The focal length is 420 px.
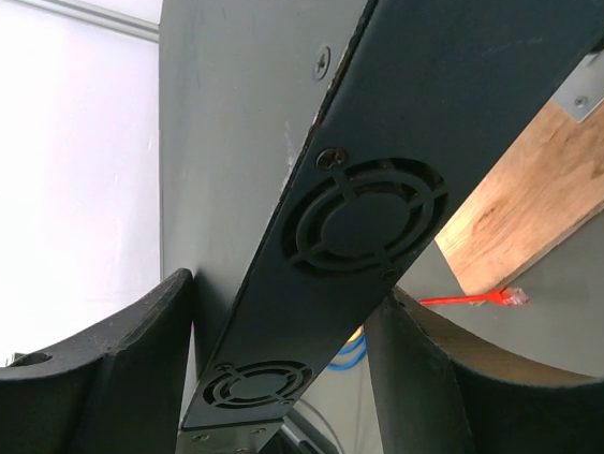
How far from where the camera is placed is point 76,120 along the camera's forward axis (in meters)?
0.84

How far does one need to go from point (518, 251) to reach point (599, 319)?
0.08 meters

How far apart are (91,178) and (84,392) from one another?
0.90 metres

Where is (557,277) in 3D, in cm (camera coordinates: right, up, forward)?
(20.7, -4.1, 34.3)

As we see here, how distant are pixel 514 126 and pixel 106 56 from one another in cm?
96.1

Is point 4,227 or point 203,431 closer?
point 203,431

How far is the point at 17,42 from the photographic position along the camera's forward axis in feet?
2.58

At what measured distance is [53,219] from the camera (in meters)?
0.83

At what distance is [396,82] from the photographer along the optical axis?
2.53 inches

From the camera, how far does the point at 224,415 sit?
153 millimetres

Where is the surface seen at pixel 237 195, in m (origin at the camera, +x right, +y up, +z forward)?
(-0.016, 0.008, 0.105)

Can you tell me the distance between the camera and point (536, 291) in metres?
0.36

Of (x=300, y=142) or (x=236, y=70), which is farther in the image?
(x=236, y=70)

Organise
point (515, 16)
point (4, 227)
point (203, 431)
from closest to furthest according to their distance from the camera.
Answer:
point (515, 16)
point (203, 431)
point (4, 227)

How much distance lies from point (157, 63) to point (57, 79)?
7.96 inches

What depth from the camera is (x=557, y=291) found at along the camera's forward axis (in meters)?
0.34

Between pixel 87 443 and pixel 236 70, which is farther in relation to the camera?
pixel 236 70

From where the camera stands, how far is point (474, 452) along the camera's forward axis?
64mm

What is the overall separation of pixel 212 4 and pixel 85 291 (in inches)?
33.09

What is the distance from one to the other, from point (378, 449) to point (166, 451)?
0.48 meters

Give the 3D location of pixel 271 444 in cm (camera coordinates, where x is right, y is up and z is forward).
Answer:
(-5.0, -36.3, 70.2)

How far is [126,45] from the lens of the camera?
0.87 m

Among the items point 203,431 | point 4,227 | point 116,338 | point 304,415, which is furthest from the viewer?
point 4,227
